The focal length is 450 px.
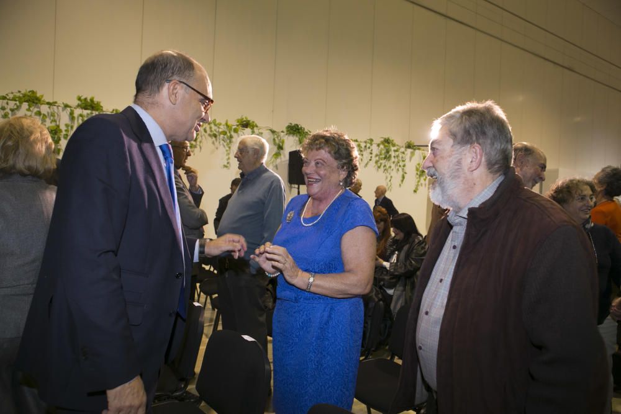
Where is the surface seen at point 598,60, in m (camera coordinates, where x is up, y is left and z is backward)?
(5.11, -10.05, -15.60)

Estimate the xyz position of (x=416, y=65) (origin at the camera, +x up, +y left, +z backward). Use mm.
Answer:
(3314, -2479, -10484)

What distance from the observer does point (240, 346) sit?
207 cm

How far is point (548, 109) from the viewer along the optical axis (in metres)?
14.0

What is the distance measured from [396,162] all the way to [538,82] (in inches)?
281

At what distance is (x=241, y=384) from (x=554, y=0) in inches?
613

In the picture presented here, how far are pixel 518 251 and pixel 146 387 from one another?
4.26 ft

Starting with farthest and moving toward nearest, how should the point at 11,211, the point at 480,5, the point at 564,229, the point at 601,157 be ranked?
the point at 601,157 > the point at 480,5 > the point at 11,211 > the point at 564,229

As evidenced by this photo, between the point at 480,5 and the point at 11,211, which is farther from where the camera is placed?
the point at 480,5

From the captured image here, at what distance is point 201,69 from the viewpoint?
1.71m

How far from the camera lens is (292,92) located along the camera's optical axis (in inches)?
330

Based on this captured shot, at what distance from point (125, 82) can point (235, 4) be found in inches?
95.2

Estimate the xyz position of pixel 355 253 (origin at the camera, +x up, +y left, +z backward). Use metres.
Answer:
(-0.23, -0.22, -2.17)

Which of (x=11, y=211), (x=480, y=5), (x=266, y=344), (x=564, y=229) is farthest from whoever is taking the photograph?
(x=480, y=5)

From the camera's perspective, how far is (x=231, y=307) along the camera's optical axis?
3.67m

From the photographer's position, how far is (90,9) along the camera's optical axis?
20.2 feet

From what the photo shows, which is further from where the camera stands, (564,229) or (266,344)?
(266,344)

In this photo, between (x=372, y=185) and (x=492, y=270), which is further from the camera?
(x=372, y=185)

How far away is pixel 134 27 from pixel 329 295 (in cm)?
598

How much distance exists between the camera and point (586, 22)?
14.8 meters

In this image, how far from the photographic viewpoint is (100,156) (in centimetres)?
135

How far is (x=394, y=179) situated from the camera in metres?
9.34

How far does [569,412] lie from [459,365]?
31 cm
